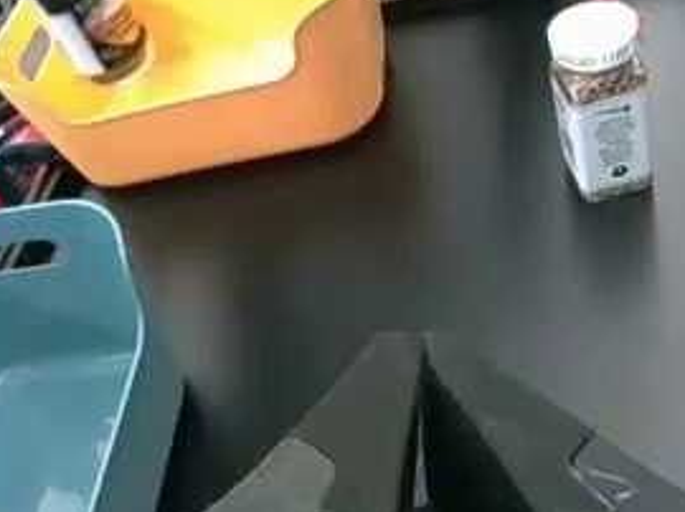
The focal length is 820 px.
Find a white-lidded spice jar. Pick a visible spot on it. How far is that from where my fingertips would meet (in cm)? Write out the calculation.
Where the fingertips would meet: pixel (418, 364), depth ~ 11.0 cm
White-lidded spice jar: pixel (597, 64), depth ~ 41.3 cm
Ahead = object depth - fingertip depth = 41.3 - 11.0 = 30.3 cm
Right of the fingertips ~ 11.8 cm
Down from the fingertips ~ -9.8 cm
Straight-line distance = sqrt(ahead**2 + right**2 + down**2) = sqrt(30.3**2 + 11.8**2 + (-9.8)**2) = 34.0 cm
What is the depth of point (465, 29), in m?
0.646
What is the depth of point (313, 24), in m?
0.505
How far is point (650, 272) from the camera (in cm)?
43.9
